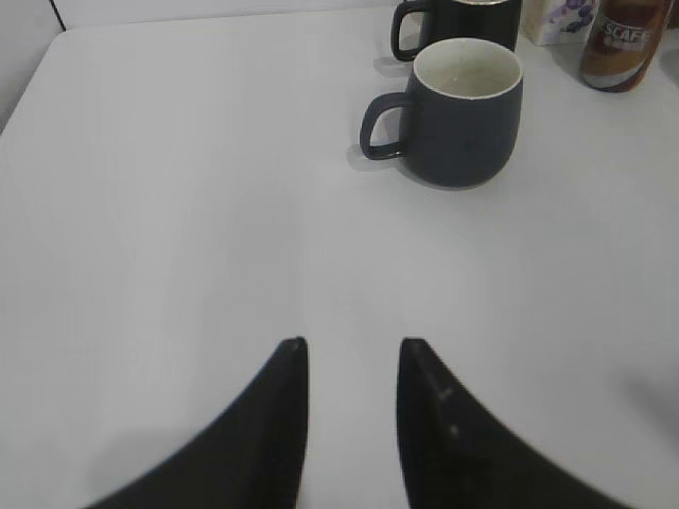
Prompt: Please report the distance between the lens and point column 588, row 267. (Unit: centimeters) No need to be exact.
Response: 35cm from the camera.

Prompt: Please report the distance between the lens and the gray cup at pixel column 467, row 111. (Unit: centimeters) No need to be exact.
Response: 36cm from the camera.

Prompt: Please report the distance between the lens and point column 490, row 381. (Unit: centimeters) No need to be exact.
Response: 30cm from the camera.

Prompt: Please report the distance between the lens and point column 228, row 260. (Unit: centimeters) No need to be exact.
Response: 36cm from the camera.

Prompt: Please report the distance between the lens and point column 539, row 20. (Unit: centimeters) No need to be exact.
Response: 53cm from the camera.

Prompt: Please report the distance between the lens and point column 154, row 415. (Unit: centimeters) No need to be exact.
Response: 29cm from the camera.

